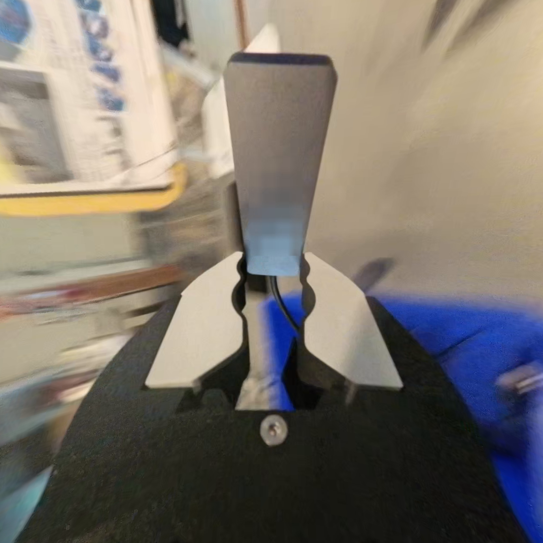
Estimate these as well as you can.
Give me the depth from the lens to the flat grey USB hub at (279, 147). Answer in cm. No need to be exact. It's 8 cm away.
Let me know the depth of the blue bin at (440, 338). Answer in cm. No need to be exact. It's 27 cm away.
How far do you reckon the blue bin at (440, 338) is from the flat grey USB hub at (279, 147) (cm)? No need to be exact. They're about 31 cm apart.
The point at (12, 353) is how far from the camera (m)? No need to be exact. Roughly 2.58 m.
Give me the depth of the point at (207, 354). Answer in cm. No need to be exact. That's 7 cm.
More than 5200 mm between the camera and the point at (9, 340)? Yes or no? no
